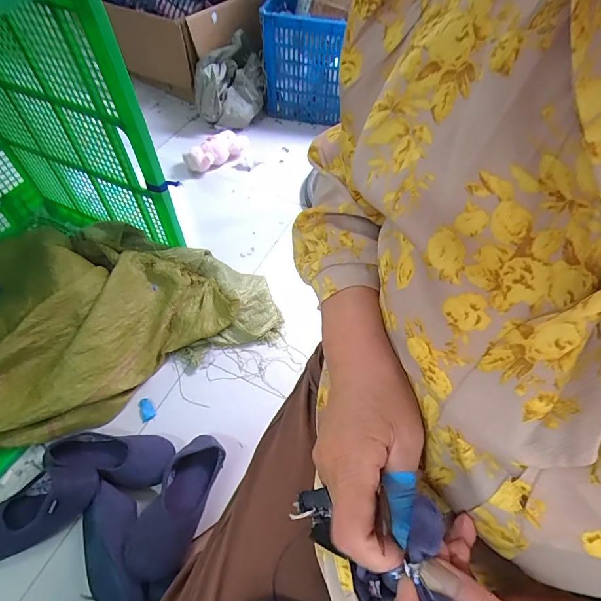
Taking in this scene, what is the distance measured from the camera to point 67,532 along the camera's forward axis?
0.709 m

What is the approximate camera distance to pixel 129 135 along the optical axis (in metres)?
0.765

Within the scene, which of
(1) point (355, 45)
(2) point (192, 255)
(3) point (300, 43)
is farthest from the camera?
(3) point (300, 43)

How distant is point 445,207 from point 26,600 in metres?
0.918

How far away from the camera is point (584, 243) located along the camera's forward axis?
0.177 metres

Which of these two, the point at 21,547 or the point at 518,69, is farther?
the point at 21,547

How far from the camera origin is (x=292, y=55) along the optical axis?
4.460 feet

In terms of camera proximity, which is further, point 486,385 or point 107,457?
point 107,457

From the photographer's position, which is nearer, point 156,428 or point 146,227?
point 156,428

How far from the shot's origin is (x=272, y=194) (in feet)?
4.482

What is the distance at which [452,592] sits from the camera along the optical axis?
0.631 feet

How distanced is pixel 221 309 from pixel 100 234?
0.400 metres

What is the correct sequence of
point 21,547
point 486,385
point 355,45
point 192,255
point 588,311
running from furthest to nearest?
point 192,255, point 21,547, point 355,45, point 486,385, point 588,311

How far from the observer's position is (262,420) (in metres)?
0.845

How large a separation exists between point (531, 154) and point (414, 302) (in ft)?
0.294

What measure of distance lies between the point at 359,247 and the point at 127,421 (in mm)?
741

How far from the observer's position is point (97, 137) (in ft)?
2.714

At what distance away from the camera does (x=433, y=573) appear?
200mm

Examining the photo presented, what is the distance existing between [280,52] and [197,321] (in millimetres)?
1056

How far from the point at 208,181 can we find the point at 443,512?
4.211 feet

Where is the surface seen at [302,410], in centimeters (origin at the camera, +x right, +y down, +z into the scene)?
(0.2, 10.7, 37.3)

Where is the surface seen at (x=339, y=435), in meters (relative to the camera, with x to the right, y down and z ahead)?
(0.023, 0.079, 0.223)

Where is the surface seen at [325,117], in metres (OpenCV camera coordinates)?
(0.100, -0.723, 1.507)
